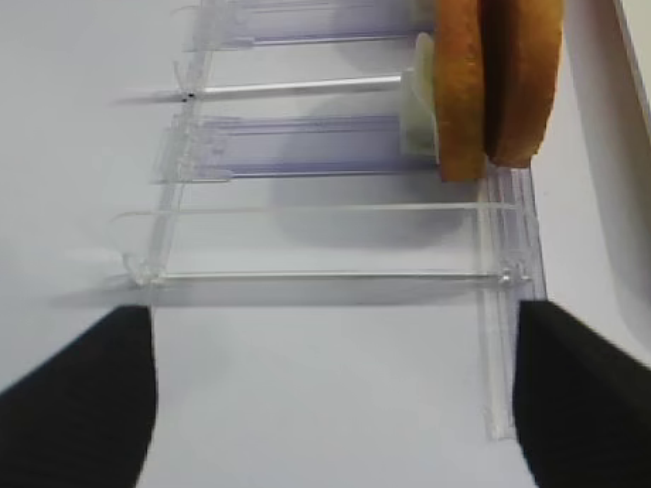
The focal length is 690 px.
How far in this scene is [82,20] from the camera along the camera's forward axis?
43.8cm

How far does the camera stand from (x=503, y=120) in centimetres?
27.3

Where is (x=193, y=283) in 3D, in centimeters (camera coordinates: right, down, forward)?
(-6.2, 1.9, 33.0)

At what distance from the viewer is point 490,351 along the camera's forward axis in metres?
0.294

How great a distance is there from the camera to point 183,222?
34.8cm

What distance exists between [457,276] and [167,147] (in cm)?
17.1

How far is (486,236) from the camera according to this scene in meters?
0.321

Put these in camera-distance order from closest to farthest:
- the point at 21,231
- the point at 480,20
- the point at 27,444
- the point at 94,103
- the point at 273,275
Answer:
the point at 27,444, the point at 480,20, the point at 273,275, the point at 21,231, the point at 94,103

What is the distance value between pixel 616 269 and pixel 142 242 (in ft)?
0.728

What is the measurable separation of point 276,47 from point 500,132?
0.573 ft

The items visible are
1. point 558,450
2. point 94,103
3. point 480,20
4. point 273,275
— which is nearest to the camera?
point 558,450

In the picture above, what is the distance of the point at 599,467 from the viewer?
90 millimetres

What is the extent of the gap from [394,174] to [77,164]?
0.173m

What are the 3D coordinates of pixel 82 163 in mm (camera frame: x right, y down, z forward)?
(-132, -44, 377)

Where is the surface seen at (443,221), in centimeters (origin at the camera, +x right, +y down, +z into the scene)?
(5.6, -1.1, 32.8)

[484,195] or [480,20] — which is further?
[484,195]

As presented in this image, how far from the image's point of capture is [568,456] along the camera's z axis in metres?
0.100

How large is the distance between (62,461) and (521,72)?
220 mm

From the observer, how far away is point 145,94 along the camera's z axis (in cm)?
39.8

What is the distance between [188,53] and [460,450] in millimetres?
272

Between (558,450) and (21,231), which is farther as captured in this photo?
(21,231)

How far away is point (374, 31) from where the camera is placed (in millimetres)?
399

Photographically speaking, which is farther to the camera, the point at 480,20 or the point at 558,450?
the point at 480,20
